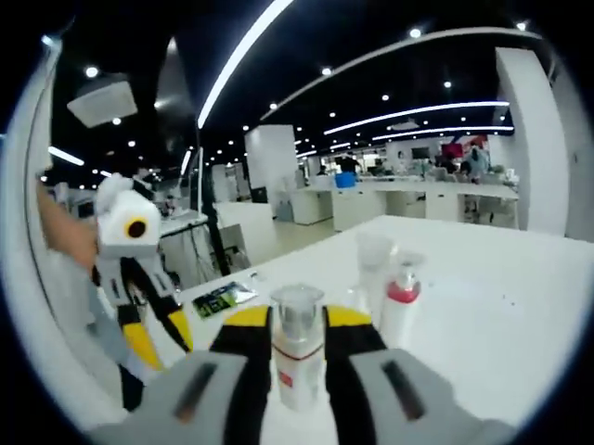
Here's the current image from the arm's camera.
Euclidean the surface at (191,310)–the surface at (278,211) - 4.22 m.
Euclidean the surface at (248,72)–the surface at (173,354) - 3.44 m.
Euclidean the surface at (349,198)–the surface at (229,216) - 1.77 m.
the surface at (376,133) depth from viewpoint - 5.19 m.
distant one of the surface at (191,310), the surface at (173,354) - The surface at (191,310).
